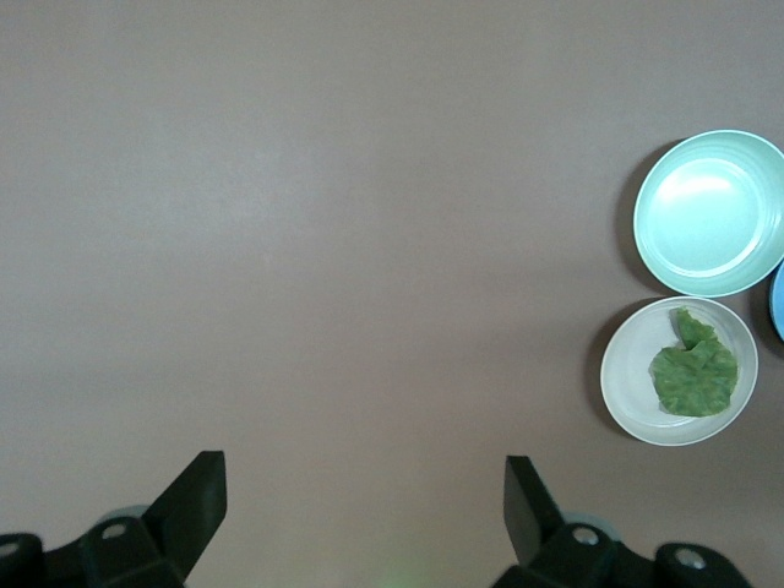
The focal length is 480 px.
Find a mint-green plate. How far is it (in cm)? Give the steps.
Location: (708, 211)
Edges: (708, 132), (708, 297)
Apparent span = 297 - 132 = 165 px
Real span ≈ 19.7 cm
Depth = focal length × real span / apparent span = 480 × 19.7 / 165 = 57.3 cm
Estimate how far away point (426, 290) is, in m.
0.608
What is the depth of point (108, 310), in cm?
61.7
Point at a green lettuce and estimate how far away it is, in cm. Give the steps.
Location: (695, 374)
Edges: (676, 414), (715, 331)
Apparent span = √((715 - 676)² + (414 - 331)²) = 92 px
Real span ≈ 11.9 cm
Depth = focal length × real span / apparent span = 480 × 11.9 / 92 = 62.1 cm
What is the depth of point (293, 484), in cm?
65.4
